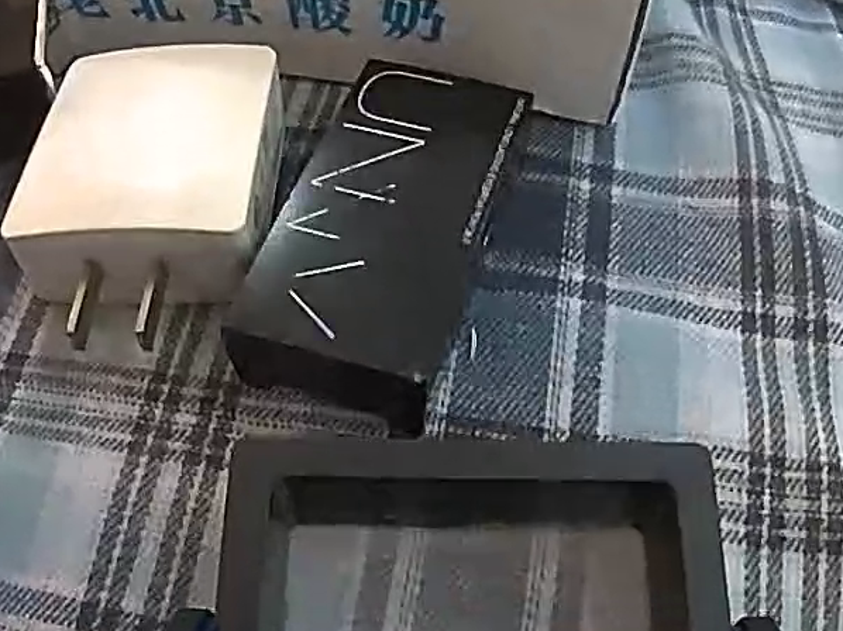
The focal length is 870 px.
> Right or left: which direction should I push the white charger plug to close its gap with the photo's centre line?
Right.
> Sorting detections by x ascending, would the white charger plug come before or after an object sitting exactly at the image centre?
Before.
